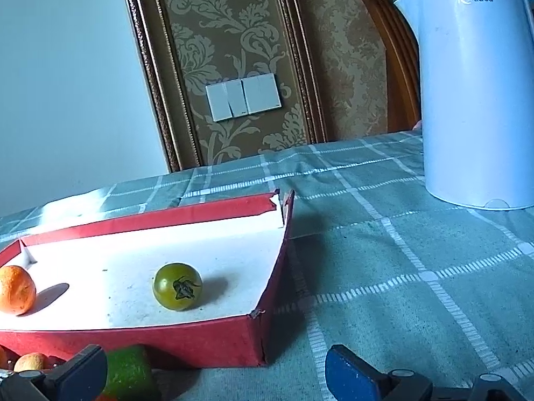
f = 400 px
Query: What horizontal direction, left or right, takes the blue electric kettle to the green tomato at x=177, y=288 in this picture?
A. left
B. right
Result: A
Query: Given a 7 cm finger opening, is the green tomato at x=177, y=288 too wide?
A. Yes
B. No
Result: B
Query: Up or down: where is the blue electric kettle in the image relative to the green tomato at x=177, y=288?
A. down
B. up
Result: B
